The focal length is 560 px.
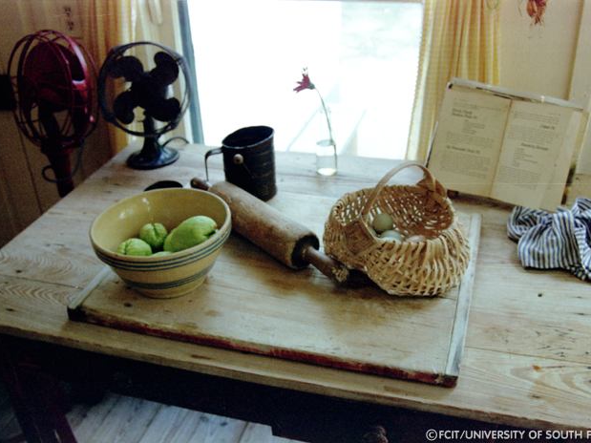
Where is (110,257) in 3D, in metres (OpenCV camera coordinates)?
(-0.32, 0.06, 0.95)

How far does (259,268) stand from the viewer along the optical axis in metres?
1.12

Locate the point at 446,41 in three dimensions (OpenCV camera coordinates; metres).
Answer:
(0.38, -0.45, 1.39)

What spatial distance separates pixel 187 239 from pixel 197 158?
24.2 inches

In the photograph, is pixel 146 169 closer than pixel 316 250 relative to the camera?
No

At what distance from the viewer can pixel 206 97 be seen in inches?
77.5

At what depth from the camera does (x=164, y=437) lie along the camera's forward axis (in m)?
1.69

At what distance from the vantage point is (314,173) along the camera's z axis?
149 cm

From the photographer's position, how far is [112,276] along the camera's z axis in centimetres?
110

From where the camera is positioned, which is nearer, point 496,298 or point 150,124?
point 496,298

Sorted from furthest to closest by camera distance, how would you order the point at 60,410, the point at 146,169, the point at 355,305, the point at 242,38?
1. the point at 242,38
2. the point at 146,169
3. the point at 60,410
4. the point at 355,305

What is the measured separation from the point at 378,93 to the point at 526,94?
3.53 feet

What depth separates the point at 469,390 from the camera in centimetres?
84

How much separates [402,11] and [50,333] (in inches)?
51.9

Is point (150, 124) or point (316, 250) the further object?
point (150, 124)

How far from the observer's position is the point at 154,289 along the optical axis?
1.00 meters

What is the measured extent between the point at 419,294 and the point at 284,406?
0.30 m

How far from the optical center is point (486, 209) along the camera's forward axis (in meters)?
1.30

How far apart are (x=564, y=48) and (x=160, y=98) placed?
1.05 m

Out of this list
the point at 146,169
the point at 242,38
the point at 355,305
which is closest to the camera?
the point at 355,305

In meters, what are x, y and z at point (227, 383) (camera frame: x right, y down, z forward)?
(-0.12, 0.28, 0.97)

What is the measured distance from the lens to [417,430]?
2.92 ft

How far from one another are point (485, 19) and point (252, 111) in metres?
1.06
